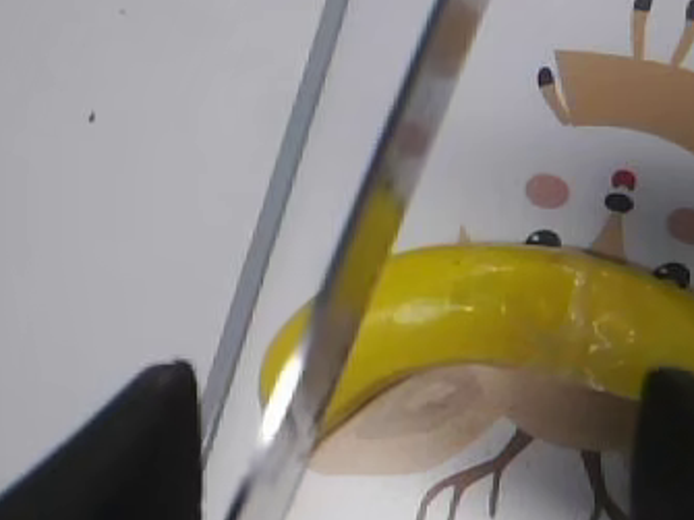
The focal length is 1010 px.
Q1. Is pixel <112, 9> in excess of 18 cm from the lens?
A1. yes

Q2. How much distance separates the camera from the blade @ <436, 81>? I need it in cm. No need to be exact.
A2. 30

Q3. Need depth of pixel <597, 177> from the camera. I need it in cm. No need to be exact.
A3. 29

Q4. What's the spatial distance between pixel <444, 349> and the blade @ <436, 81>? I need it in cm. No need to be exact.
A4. 8

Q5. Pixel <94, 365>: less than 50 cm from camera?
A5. yes

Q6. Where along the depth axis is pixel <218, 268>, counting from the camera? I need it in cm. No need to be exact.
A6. 32

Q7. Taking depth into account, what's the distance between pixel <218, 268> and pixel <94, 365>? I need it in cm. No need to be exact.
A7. 5

